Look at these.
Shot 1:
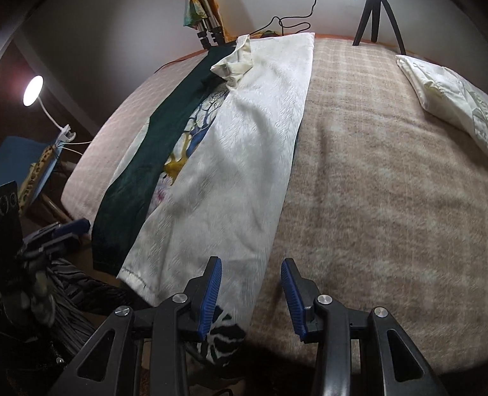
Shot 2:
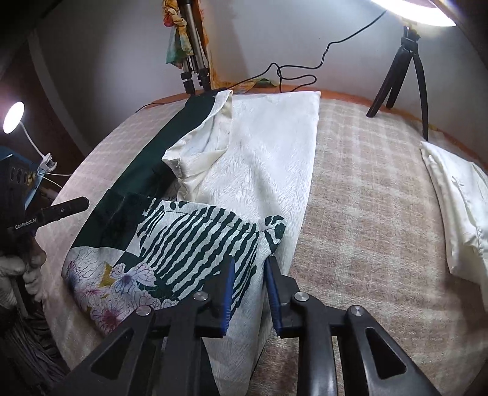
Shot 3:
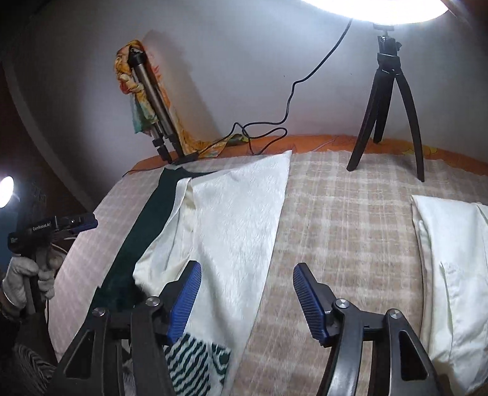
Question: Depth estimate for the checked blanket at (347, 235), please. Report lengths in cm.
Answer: 17.6

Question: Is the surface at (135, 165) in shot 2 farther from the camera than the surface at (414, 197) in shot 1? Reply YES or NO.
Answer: YES

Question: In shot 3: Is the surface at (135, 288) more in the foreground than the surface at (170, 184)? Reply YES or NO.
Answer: YES

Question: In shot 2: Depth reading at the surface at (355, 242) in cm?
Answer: 13.5

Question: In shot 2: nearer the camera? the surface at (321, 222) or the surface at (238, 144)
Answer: surface at (321, 222)

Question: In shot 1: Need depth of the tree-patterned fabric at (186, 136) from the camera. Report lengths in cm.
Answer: 23.6

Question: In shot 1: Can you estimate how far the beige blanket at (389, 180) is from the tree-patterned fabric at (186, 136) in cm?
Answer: 23.1

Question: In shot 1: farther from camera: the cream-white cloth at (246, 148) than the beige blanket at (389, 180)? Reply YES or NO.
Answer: YES

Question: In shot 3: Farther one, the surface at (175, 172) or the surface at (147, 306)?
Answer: surface at (175, 172)

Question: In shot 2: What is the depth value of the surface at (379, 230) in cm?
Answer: 13.5

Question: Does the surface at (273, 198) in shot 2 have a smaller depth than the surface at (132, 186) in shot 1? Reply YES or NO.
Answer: YES

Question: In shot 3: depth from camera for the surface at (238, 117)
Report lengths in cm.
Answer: 42.6

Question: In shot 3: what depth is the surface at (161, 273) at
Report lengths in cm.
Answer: 20.7

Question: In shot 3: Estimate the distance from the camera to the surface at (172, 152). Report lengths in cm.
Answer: 49.2

